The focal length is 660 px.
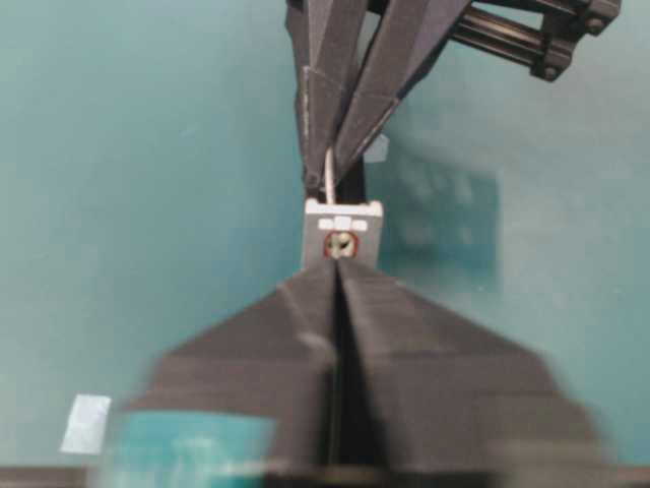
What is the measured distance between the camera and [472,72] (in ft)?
1.033

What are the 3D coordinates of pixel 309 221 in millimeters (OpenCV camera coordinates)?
(-3, -8, 168)

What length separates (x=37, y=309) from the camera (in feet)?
0.696

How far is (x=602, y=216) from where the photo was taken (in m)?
0.256

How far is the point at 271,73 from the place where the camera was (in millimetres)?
303

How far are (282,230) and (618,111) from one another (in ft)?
0.562

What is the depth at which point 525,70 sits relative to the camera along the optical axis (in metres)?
0.318

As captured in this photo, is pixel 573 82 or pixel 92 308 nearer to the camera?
pixel 92 308

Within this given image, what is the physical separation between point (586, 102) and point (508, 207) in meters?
0.087

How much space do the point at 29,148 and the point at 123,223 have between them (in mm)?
58

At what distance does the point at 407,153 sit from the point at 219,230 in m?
0.087

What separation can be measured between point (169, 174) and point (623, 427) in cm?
18.0

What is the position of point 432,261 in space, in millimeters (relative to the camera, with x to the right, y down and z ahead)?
(40, 3, 236)

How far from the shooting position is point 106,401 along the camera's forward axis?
0.193 m

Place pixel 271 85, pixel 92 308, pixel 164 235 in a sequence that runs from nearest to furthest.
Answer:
pixel 92 308 < pixel 164 235 < pixel 271 85

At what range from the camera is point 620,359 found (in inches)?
8.41

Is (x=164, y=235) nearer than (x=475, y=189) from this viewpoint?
Yes

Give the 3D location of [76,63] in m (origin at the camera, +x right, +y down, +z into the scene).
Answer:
(-0.111, -0.086, 0.299)

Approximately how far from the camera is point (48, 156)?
25.9 cm

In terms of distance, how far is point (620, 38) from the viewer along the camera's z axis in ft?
1.126

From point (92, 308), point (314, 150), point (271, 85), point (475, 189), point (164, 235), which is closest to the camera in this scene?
point (314, 150)

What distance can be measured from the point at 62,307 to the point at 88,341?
0.017 meters

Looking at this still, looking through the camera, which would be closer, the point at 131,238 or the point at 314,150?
the point at 314,150
